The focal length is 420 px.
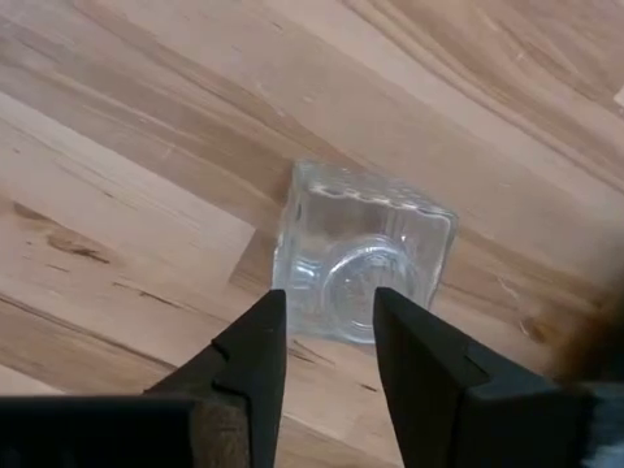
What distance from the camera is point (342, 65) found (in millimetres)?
186

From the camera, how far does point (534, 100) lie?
0.641 ft

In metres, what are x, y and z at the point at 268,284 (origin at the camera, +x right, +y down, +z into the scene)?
(-0.022, 0.025, 0.212)

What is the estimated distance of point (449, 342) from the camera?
0.246 feet

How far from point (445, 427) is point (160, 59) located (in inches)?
6.99

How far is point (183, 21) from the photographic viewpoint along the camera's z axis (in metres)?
0.176

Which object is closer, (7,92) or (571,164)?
(7,92)

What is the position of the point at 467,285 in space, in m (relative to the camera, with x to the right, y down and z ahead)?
(0.079, 0.026, 0.219)

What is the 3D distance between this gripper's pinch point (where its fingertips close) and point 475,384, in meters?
0.052

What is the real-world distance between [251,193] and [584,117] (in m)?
0.158

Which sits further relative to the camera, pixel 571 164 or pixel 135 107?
pixel 571 164

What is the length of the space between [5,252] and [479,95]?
0.236 m

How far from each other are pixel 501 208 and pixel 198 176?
14.6cm

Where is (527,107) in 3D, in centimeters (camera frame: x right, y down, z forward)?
(9.8, -5.8, 19.6)

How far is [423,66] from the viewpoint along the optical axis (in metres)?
0.188

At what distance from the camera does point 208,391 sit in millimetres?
57

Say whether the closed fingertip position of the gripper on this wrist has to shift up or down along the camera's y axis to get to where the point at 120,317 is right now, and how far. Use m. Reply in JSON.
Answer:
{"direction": "down", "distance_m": 0.025}

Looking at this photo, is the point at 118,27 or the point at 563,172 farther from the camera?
the point at 563,172

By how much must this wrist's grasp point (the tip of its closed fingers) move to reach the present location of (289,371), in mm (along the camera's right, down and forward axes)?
(-18, 55, 117)

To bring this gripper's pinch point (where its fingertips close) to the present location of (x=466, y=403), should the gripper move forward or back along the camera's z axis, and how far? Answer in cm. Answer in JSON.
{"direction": "back", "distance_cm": 4.9}

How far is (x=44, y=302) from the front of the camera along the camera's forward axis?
206 millimetres

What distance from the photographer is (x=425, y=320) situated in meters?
0.085

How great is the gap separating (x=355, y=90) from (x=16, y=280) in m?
0.189

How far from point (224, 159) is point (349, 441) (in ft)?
0.566

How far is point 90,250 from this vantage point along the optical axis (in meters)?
0.201
